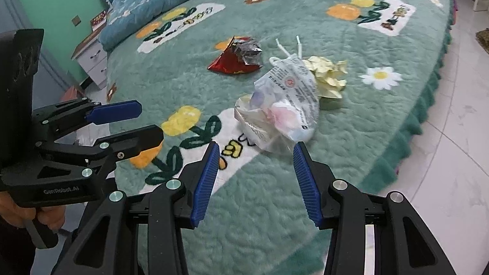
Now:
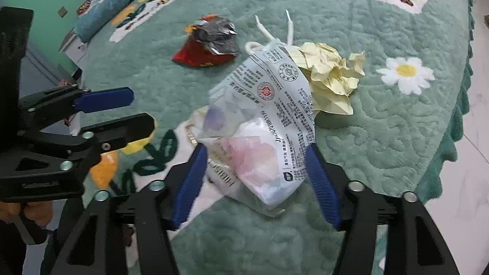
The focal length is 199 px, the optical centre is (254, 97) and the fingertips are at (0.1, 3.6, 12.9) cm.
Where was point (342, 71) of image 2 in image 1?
[334, 73]
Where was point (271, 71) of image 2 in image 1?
[293, 69]
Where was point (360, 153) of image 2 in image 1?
[348, 122]
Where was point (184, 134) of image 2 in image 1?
[226, 117]
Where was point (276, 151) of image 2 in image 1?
[296, 115]
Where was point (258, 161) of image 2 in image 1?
[286, 120]
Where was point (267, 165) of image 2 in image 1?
[292, 122]
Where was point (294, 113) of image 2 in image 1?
[306, 93]
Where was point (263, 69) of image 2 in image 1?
[289, 68]
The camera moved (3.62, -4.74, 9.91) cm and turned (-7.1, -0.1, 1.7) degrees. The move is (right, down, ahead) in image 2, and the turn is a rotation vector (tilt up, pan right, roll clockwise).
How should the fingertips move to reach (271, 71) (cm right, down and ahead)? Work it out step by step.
Match in image 1: (293, 69)
Lens distortion: small
With the camera's turn undone = (293, 69) rotated by (7.1, 0.1, -1.7) degrees = (293, 42)
Parallax in y = 42 − 71 = -29 px
Pixels from centre = 42 − 97 = -55 px
Depth = (focal length × move down − pixels from centre × move ahead) ÷ parallax = (199 × (-4.74) − (-55) × 9.91) ÷ (-29) = (-943.26 − (-545.05)) ÷ (-29) = -398.21 ÷ (-29) = 13.7 cm
Right of the camera = (x − centre x) × depth ÷ focal length = (271 − 254) × 13.7 ÷ 199 = 1.2 cm
Down from the camera = (y − centre y) × depth ÷ focal length = (71 − 97) × 13.7 ÷ 199 = -1.8 cm
Offset = (right, down, depth) − fingertips = (1.2, -1.8, 13.7) − (0.1, 3.6, 12.9) = (1.1, -5.4, 0.8) cm
Would the fingertips close on that exact spot? no
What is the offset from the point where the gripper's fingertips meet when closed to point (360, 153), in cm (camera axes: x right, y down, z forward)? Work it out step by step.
Match in image 1: (348, 122)
Lens distortion: significant, but it mostly cancels in the depth
With the camera's turn undone = (348, 122) rotated by (7.1, 0.1, -1.7) degrees = (348, 94)
Parallax in y = 94 − 153 = -59 px
Pixels from centre = 94 − 97 = -3 px
Depth = (focal length × move down − pixels from centre × move ahead) ÷ parallax = (199 × (-4.74) − (-3) × 9.91) ÷ (-59) = (-943.26 − (-29.73)) ÷ (-59) = -913.53 ÷ (-59) = 15.5 cm
Right of the camera ≈ 9.5 cm
Down from the camera ≈ 5.0 cm
Offset = (right, down, depth) − fingertips = (9.5, 5.0, 15.5) − (0.1, 3.6, 12.9) = (9.4, 1.4, 2.6) cm
Would the fingertips close on that exact spot? no
